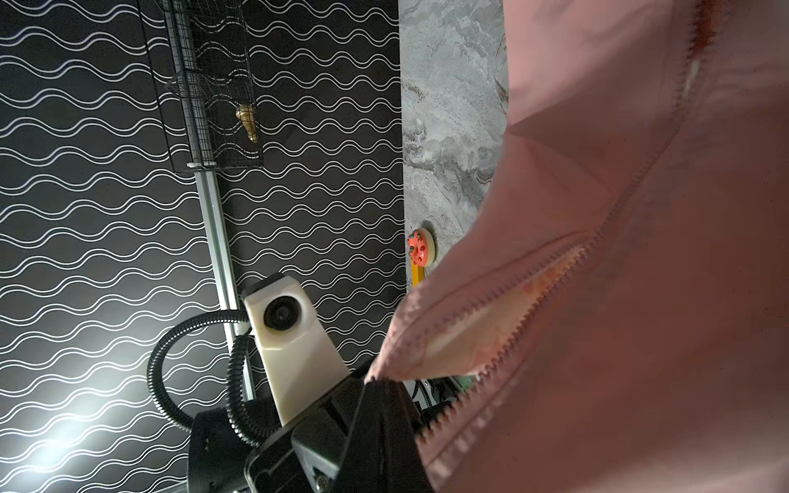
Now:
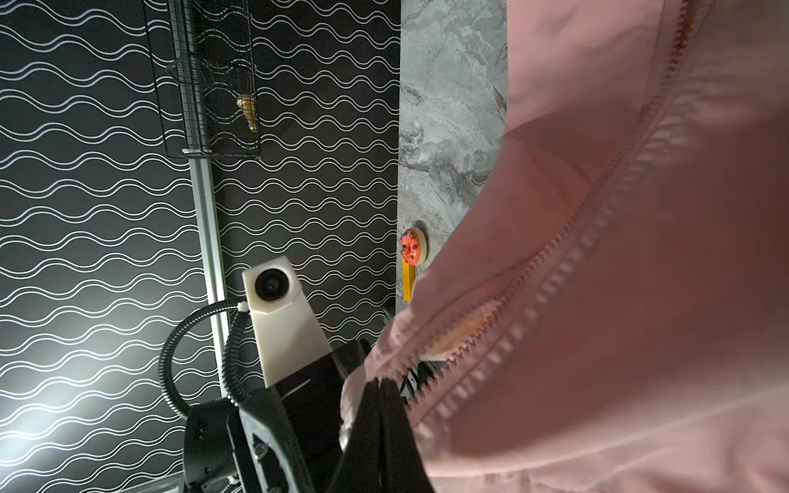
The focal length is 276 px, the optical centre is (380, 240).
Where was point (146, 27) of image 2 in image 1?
[146, 46]
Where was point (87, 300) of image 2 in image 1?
[108, 314]
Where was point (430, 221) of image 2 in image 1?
[437, 221]
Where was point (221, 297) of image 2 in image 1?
[233, 306]
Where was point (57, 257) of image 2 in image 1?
[78, 274]
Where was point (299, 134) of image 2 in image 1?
[302, 139]
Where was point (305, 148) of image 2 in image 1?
[309, 153]
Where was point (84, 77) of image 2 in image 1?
[91, 99]
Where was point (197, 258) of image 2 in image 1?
[209, 268]
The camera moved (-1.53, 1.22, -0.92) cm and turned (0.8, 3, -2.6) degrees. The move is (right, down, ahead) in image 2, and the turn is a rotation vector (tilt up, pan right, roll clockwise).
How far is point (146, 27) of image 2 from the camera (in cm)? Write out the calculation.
In image 1: (146, 46)
Lens distortion: small, but non-square pixels can throw off triangulation
Estimated depth ≈ 45.9 cm
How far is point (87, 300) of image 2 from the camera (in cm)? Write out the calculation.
In image 1: (108, 314)
Lens distortion: small
Corrected for the turn = (108, 314) rotated by (-0.8, -3, 2.6) degrees = (73, 309)
Disparity in x = 73 − 87 = -14 px
Pixels from centre = 73 − 380 = -307 px
Depth = (focal length × move right − pixels from centre × move ahead) ÷ disparity = (276 × (-1.53) − (-307) × (-0.92)) ÷ (-14) = (-422.28 − 282.44) ÷ (-14) = -704.72 ÷ (-14) = 50.3 cm
